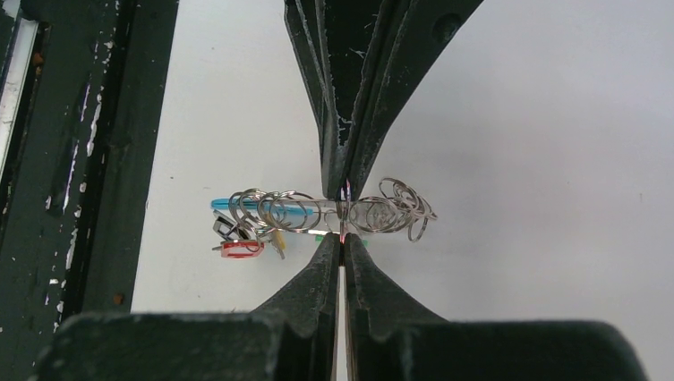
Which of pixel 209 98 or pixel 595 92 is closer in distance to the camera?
pixel 209 98

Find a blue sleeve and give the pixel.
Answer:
(222, 203)

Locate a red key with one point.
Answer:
(240,249)

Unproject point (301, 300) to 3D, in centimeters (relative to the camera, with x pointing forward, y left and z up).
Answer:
(8.3, 0.8, -2.4)

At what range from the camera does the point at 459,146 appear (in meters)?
0.381

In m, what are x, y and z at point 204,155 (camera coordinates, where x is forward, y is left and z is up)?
(0.306, 0.104, 0.028)

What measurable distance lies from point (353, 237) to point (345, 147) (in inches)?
1.25

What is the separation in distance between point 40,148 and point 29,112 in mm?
29

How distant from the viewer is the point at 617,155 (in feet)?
1.464

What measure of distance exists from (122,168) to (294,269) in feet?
0.499

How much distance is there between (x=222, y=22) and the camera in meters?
0.333

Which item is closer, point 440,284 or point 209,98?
point 209,98

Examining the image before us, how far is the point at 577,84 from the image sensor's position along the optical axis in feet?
1.479

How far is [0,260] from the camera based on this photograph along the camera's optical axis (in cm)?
25.2

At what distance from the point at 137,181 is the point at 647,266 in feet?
1.741

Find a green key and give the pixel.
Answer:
[320,237]

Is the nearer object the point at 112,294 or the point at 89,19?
the point at 112,294

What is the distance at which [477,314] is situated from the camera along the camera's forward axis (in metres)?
0.348

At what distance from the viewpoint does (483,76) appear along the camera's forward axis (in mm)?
408

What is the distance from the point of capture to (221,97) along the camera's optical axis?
32.0cm

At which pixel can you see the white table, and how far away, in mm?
(546, 116), 424 mm

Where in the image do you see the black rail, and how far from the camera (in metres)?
(54,161), 0.273 metres
